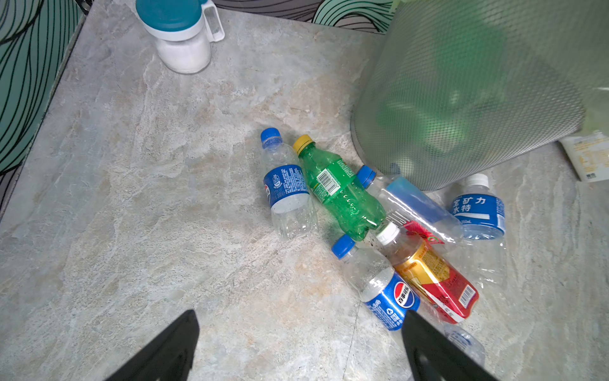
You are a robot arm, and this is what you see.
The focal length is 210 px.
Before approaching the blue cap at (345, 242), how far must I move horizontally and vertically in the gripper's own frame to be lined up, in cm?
Right 6.2 centimetres, then down 8.8 centimetres

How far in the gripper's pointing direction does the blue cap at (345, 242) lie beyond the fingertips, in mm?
161 millimetres

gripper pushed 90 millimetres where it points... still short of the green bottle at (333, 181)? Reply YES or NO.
YES

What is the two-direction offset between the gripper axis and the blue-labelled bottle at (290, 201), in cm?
Left 0.9 centimetres, then down 4.0 centimetres

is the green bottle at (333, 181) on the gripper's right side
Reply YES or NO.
YES

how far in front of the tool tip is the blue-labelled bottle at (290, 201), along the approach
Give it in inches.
7.0 inches

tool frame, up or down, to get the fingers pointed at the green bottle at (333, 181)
Down

